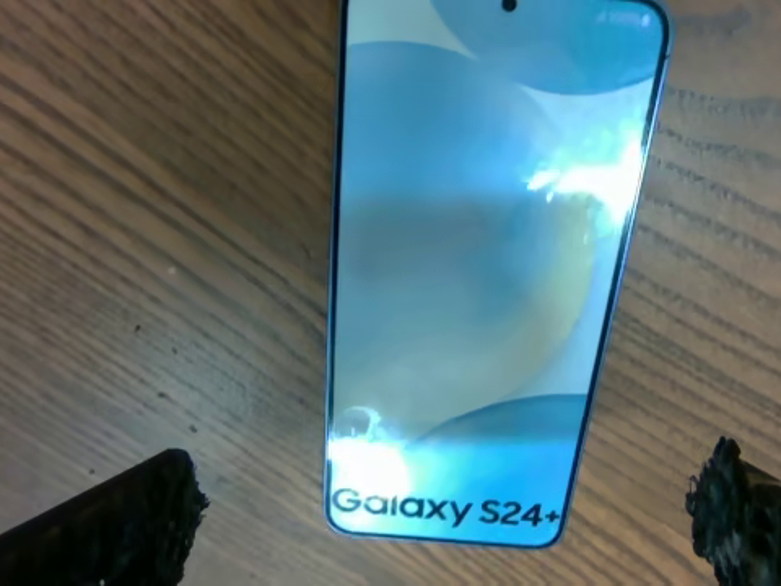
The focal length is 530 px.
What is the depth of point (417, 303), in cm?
13.8
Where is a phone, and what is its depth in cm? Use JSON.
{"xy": [488, 277], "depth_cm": 13.6}
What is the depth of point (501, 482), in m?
0.157
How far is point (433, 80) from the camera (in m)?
0.120
